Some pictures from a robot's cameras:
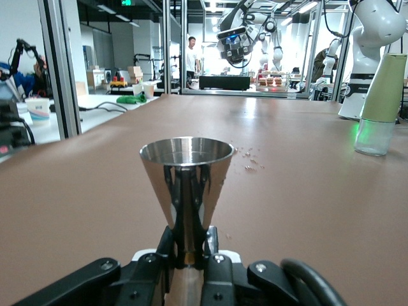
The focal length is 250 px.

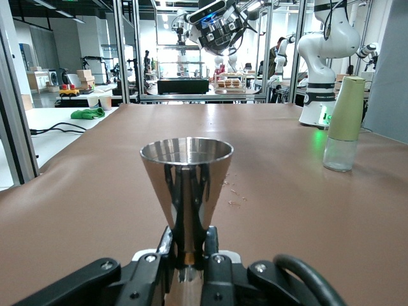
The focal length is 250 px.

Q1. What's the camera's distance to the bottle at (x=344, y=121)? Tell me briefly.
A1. Looks like 60.1 centimeters.

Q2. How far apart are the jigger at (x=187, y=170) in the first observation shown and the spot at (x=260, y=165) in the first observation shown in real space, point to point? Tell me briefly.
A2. Straight line: 43.5 centimeters.

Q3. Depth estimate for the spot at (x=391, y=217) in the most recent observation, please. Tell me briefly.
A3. Around 45.0 centimeters.

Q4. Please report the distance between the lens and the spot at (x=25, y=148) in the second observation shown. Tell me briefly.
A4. Roughly 52.9 centimeters.

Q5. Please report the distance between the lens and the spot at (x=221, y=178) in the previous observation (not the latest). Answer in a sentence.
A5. That's 11.7 centimeters.

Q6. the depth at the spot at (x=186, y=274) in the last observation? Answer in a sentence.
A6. The depth is 13.9 centimeters.

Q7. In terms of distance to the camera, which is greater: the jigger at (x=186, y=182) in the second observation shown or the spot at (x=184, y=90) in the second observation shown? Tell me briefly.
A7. The spot at (x=184, y=90) in the second observation shown.

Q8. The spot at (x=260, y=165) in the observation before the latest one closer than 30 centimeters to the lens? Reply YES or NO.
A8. NO

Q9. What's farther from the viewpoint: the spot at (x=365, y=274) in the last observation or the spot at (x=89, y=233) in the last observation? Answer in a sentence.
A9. I think the spot at (x=89, y=233) in the last observation.

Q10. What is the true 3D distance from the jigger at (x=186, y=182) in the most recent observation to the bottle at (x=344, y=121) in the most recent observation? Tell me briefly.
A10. Somewhere around 61.2 centimeters.

